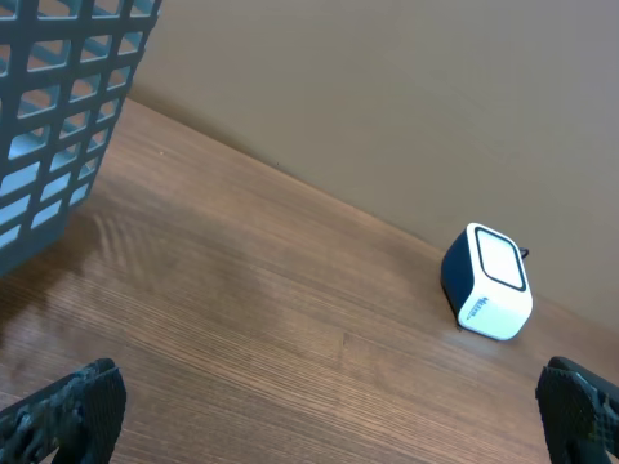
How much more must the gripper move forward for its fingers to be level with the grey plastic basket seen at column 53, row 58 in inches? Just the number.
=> 5.2
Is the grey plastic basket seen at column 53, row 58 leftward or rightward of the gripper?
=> left
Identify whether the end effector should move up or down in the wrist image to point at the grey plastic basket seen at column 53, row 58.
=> up
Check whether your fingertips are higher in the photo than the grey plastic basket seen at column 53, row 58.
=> no
